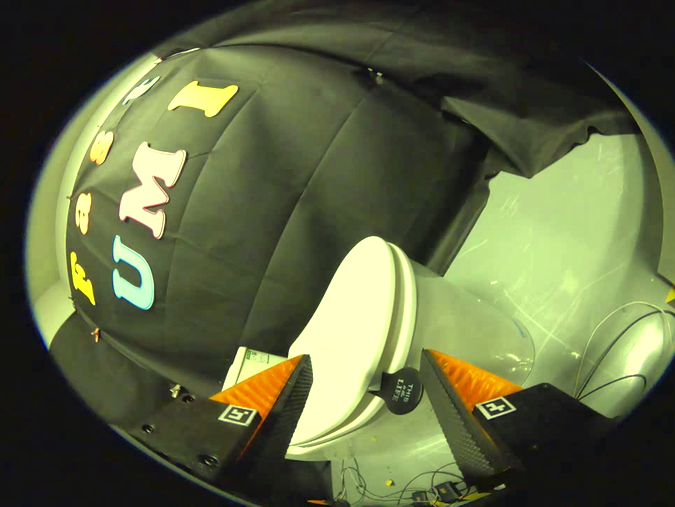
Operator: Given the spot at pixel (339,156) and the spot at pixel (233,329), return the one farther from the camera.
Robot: The spot at pixel (233,329)
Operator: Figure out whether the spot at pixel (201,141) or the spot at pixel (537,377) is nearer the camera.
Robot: The spot at pixel (537,377)
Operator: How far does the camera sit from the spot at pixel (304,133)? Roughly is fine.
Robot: Approx. 24in
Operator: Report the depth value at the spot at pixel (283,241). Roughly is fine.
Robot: Approx. 27in
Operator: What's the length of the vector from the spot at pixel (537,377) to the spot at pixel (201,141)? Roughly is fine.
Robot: Approx. 44in
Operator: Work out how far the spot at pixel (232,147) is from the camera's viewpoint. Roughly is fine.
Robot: Approx. 23in
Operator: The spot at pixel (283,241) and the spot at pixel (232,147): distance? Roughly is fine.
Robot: Approx. 15in
